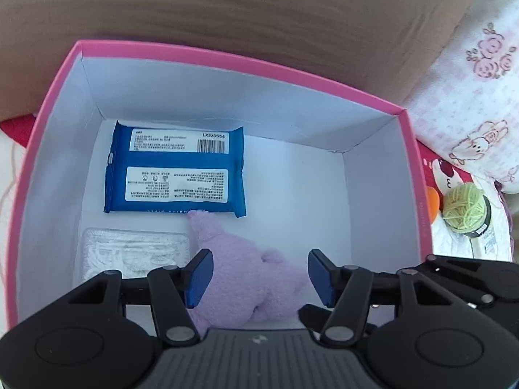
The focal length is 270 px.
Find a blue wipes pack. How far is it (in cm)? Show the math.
Location: (176, 171)
Endpoints: (174, 212), (177, 129)
Apparent span = √((177 - 174)² + (212 - 129)²) = 83 px
Physical span ≈ 7.3 cm
Depth = focal length × physical span / apparent span = 270 × 7.3 / 83 = 23.7 cm
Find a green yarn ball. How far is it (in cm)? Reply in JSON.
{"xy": [464, 206], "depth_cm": 30.9}
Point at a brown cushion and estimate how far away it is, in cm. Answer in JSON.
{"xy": [219, 12], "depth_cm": 16.8}
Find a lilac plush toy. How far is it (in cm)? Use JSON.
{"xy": [227, 255], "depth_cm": 20.6}
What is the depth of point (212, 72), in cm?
18.4
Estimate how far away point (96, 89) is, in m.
0.187
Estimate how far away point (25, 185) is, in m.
0.111
